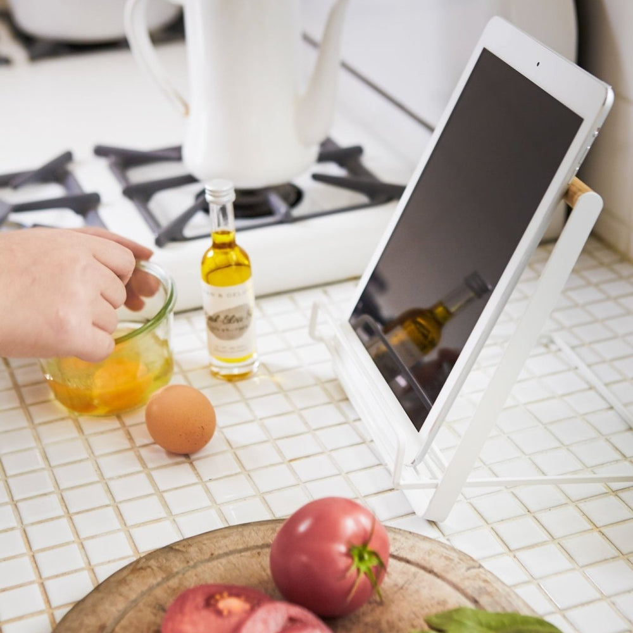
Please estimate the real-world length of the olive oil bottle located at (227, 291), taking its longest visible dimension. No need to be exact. About 13 cm.
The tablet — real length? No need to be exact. About 25 cm.
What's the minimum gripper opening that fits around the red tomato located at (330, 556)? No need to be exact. About 6 cm.
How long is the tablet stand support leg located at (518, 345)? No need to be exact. About 20 cm.
